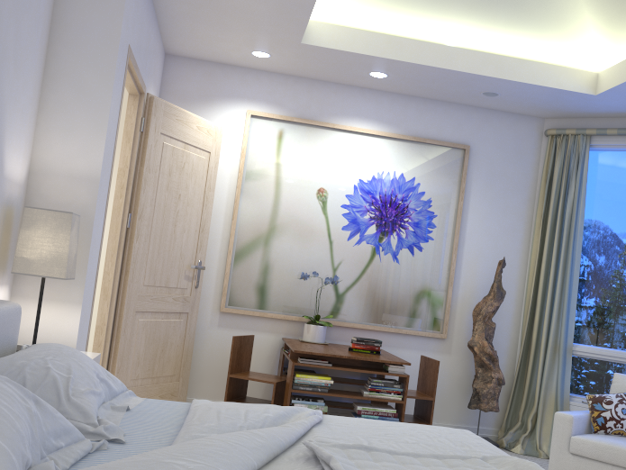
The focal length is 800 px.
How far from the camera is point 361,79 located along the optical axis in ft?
18.7

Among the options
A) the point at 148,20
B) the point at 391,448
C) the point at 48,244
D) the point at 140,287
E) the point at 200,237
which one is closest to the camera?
the point at 391,448

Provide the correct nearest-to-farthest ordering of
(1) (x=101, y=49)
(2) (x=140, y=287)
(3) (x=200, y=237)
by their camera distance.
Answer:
(1) (x=101, y=49)
(2) (x=140, y=287)
(3) (x=200, y=237)

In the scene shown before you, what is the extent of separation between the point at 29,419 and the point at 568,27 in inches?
172

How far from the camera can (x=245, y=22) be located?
4.77 metres

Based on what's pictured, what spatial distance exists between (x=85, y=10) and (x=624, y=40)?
327cm

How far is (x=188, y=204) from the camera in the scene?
17.5 feet

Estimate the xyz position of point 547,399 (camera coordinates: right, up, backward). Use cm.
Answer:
(171, -120, -572)

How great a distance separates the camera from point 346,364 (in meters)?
5.11

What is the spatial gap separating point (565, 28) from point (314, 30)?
63.9 inches

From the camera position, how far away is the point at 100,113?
3.62m

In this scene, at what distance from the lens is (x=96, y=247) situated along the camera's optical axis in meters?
3.78

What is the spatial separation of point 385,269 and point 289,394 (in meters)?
1.42

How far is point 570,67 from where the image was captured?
212 inches

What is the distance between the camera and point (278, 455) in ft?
7.68

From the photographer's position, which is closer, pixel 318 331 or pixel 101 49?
pixel 101 49

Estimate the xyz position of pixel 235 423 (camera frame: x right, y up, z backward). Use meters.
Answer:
(-0.24, -0.59, -2.51)

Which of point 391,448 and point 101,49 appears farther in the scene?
point 101,49

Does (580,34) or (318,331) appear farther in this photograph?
(318,331)

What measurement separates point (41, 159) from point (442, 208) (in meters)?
3.21

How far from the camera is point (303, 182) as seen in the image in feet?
19.1

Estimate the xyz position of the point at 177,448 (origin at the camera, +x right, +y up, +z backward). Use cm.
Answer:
(-34, -53, -199)

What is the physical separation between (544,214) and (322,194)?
5.49 ft
